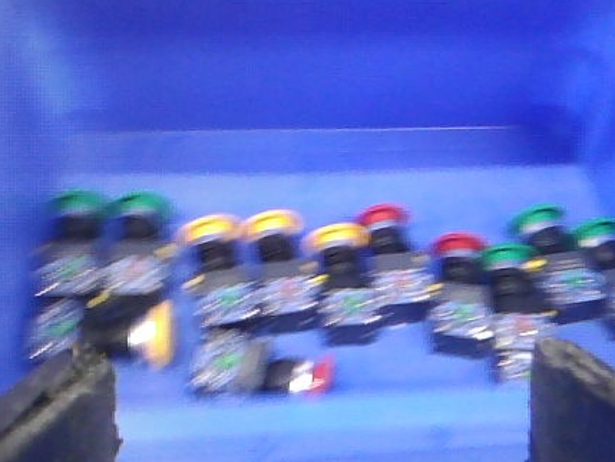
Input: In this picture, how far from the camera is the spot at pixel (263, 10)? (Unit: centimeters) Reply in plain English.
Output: The z-distance from the camera to the spot at pixel (263, 10) is 46.5 cm.
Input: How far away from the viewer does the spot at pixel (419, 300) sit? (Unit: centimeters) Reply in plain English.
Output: The camera is separated from the spot at pixel (419, 300) by 44.0 cm.
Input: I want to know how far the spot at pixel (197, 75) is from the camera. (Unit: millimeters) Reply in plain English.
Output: The camera is separated from the spot at pixel (197, 75) by 502 mm.
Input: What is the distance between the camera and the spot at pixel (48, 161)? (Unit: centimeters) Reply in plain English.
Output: The estimated depth of the spot at pixel (48, 161) from the camera is 48.1 cm.
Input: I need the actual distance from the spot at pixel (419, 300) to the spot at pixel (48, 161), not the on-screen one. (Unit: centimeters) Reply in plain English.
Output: Straight-line distance, the spot at pixel (419, 300) to the spot at pixel (48, 161): 26.6 cm.
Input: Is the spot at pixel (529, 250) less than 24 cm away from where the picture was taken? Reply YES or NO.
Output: NO
